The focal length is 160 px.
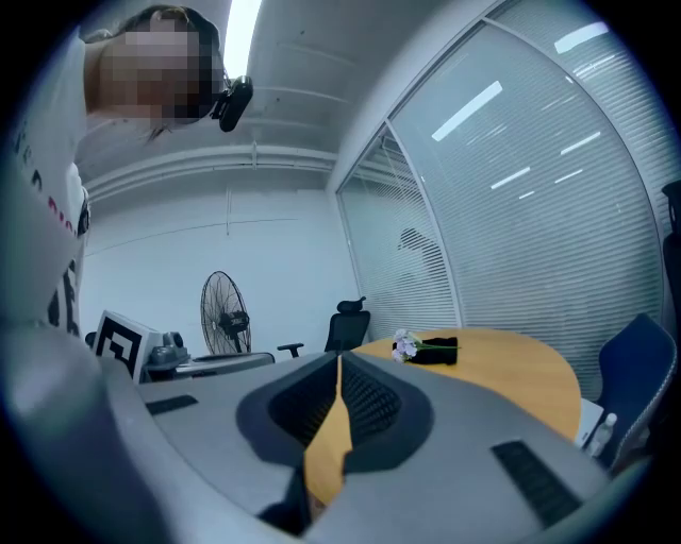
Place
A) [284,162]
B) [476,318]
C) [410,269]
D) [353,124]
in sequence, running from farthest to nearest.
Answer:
[284,162]
[353,124]
[410,269]
[476,318]

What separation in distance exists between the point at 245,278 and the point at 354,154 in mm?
1812

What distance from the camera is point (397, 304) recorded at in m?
1.299

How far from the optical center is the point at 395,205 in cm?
118.6

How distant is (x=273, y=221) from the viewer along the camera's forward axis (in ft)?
6.064

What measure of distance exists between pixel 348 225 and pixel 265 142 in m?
1.744

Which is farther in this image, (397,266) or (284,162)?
(284,162)

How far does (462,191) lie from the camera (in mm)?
713

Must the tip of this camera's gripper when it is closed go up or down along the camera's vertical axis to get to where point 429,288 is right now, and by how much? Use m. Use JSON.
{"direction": "down", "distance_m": 0.067}

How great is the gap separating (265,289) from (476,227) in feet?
6.114

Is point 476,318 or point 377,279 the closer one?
point 476,318

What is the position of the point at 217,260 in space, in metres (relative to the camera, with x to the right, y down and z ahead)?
(-1.378, -0.112, 1.503)

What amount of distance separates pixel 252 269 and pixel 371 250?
1298mm

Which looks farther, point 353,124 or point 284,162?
point 284,162

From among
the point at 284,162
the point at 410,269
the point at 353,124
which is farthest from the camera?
the point at 284,162

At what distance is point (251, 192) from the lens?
1.822 metres

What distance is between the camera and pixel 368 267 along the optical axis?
1.623m

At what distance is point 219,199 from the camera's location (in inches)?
64.58

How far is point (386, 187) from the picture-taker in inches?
48.82

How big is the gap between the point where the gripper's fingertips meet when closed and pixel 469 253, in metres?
0.967

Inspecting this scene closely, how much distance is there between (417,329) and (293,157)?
2285 millimetres

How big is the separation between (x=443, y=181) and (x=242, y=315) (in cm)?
166.3

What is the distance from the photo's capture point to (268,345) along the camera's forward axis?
150.5cm

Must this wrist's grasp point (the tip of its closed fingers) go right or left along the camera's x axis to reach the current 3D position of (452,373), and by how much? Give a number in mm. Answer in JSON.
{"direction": "right", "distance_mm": 394}

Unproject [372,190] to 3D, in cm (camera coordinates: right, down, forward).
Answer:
(29.3, -76.4, 140.7)

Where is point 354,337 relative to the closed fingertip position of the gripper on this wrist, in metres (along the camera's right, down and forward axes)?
(0.117, 0.520, 1.205)

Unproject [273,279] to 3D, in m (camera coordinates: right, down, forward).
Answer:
(-0.756, 0.101, 1.688)
